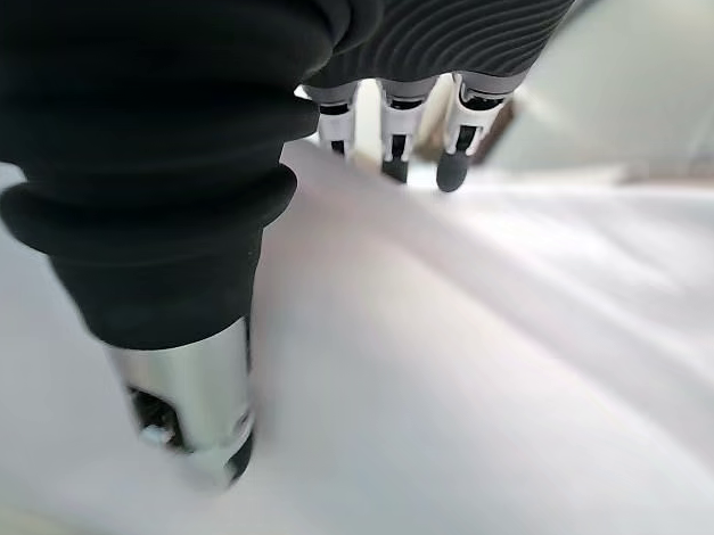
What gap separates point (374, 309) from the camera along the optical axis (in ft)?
0.506

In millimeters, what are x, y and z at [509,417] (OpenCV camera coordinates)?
(92, 90, 213)

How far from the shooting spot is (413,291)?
16.2 centimetres

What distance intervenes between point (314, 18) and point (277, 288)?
0.112 metres

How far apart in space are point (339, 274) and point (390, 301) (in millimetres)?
25

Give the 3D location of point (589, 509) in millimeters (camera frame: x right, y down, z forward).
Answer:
(129, 134, 195)

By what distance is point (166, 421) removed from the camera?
85mm

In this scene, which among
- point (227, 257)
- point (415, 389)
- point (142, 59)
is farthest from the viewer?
point (415, 389)

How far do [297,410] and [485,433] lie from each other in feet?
0.360

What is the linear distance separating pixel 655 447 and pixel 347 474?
7.45 inches

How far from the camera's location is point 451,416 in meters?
0.206

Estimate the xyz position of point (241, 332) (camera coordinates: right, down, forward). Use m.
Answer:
(-0.027, 0.015, 0.081)

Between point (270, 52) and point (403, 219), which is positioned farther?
point (403, 219)

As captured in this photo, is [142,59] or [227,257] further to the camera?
[227,257]

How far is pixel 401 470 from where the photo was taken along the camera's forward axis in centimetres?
19.2

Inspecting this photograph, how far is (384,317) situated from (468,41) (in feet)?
0.345

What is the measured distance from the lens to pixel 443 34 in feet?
0.228

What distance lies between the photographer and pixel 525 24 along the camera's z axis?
0.071 meters

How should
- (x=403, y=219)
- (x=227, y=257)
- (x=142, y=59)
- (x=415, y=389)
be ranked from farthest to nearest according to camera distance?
(x=403, y=219)
(x=415, y=389)
(x=227, y=257)
(x=142, y=59)

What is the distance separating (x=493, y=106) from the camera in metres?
0.111

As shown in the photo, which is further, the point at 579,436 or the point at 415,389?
the point at 579,436

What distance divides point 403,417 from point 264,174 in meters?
0.178

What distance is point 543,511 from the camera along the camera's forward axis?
0.627 ft
